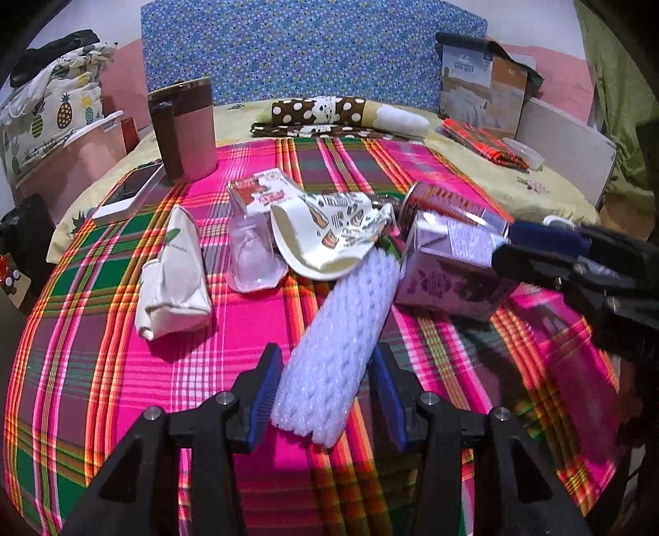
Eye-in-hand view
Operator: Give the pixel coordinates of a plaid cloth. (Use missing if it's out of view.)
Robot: (264, 330)
